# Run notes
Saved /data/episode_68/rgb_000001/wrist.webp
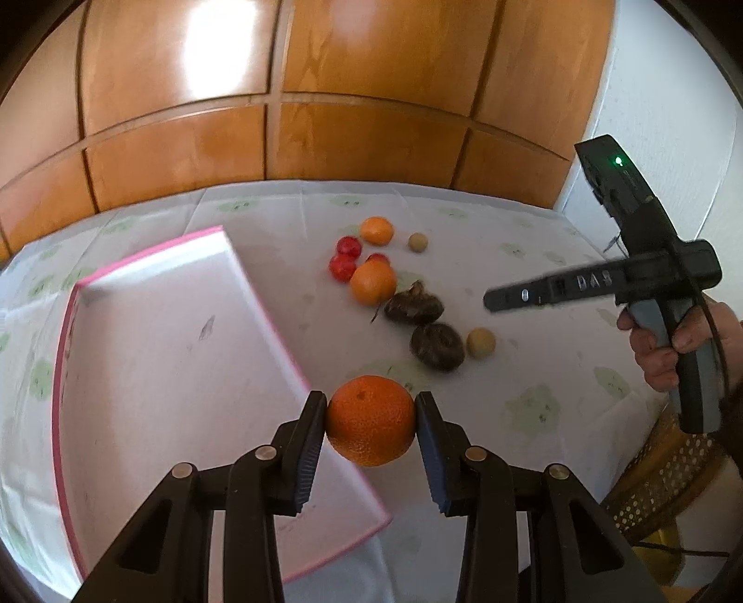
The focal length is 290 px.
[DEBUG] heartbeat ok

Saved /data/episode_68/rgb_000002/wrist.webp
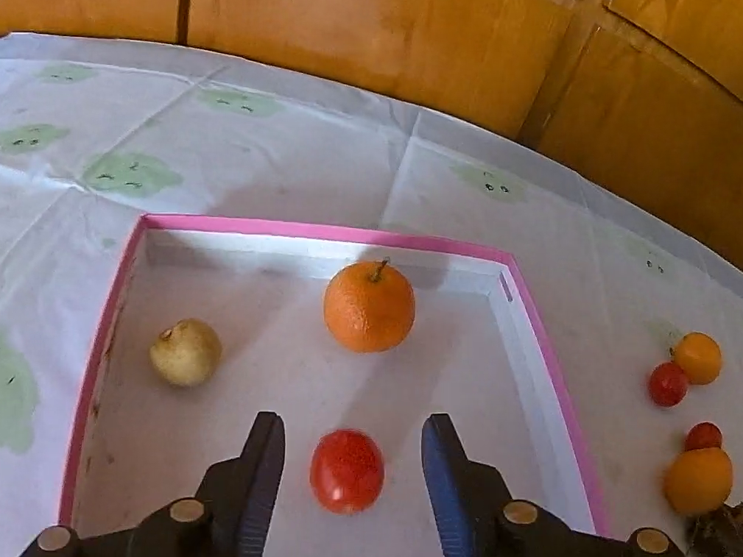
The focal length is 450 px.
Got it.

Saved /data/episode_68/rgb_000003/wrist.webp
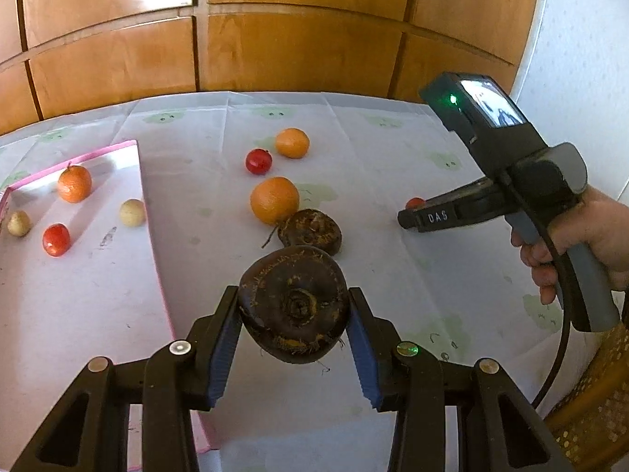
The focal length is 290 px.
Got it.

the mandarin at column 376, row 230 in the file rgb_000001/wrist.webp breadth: 3.9cm.
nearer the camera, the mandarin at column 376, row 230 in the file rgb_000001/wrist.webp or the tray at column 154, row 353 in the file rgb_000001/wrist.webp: The tray.
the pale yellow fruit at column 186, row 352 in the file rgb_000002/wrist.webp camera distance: 15.5cm.
